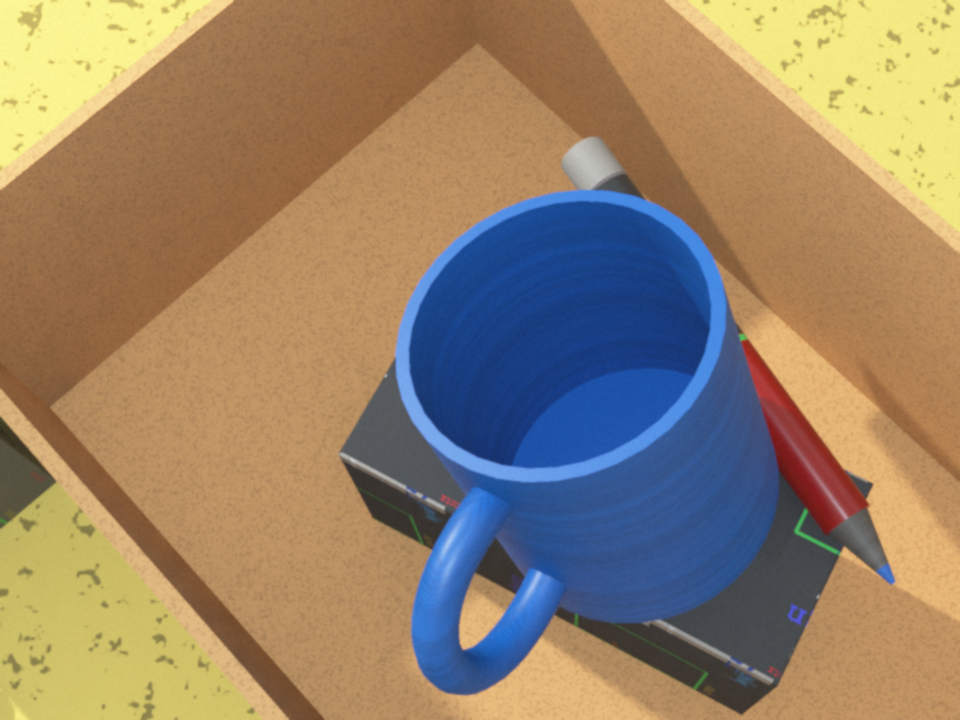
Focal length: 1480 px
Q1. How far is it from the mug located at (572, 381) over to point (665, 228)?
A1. 79 mm

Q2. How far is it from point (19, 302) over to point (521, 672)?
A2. 184 mm

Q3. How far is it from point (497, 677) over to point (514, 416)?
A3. 75 mm

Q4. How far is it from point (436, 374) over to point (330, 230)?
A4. 176 mm

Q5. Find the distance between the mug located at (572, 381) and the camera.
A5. 385 mm

